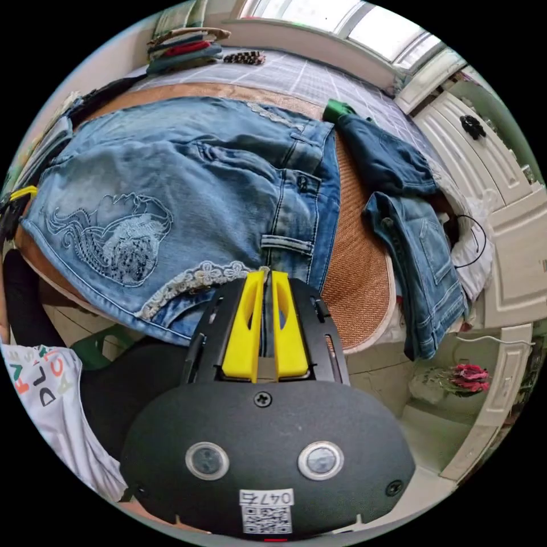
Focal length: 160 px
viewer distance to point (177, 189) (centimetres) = 23.8
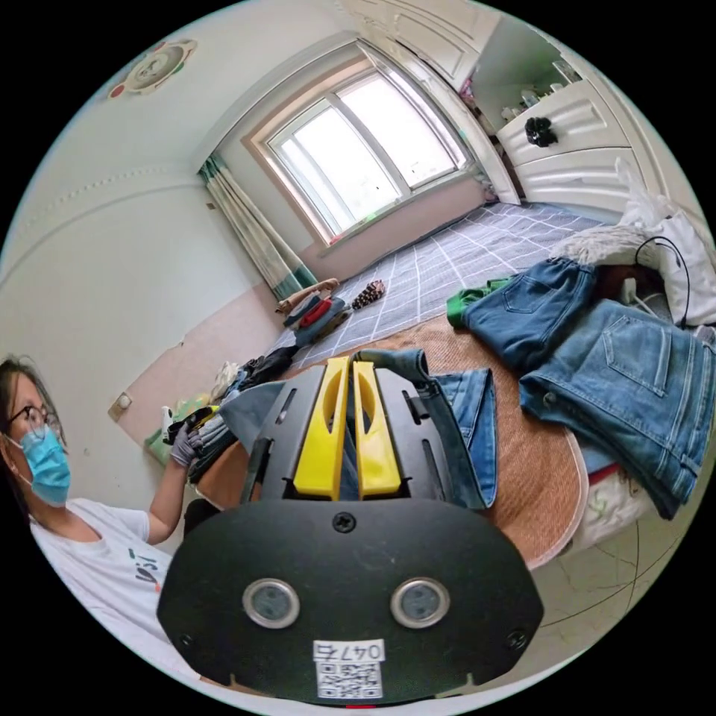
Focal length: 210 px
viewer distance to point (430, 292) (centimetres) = 118.9
